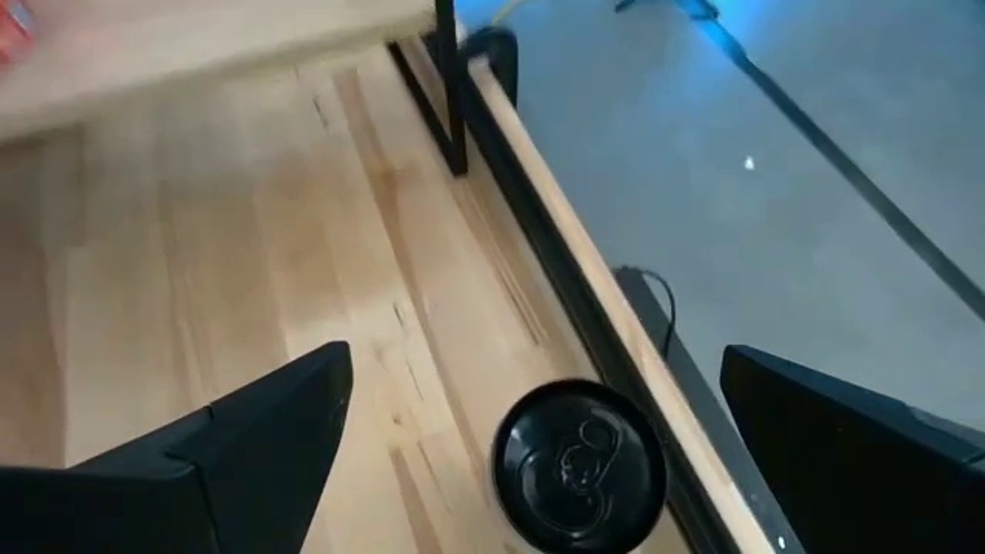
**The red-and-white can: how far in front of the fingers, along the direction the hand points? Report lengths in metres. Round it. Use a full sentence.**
The forward offset of the red-and-white can from the gripper's fingertips along the gripper's axis is 0.17 m.

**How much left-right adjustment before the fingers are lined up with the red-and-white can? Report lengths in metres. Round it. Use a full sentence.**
The horizontal offset in the image from the tool tip to the red-and-white can is 0.25 m to the left.

